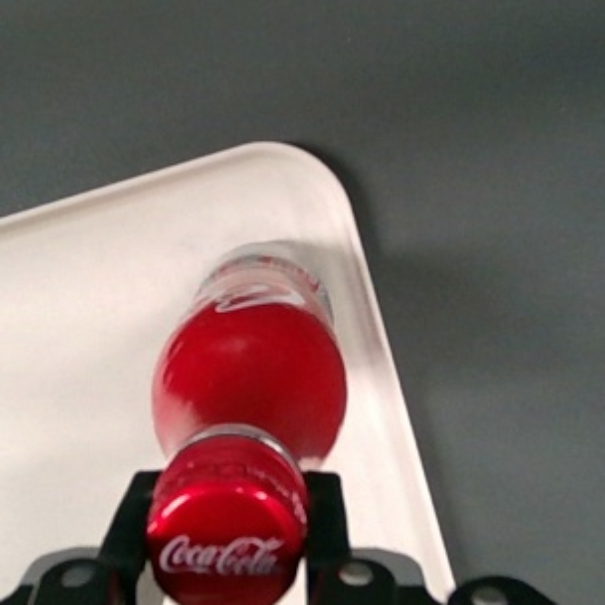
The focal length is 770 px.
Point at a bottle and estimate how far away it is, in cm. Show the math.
Pixel: (249, 393)
Edges: (157, 428), (338, 433)
Apparent size = √((338 - 157)² + (433 - 428)²) = 181 px
Actual size ≈ 4.3 cm
Depth = focal length · actual size / apparent size = 770 · 4.3 / 181 = 18.3 cm
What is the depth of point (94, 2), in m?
0.307
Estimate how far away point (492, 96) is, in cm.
29.4
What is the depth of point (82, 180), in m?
0.315
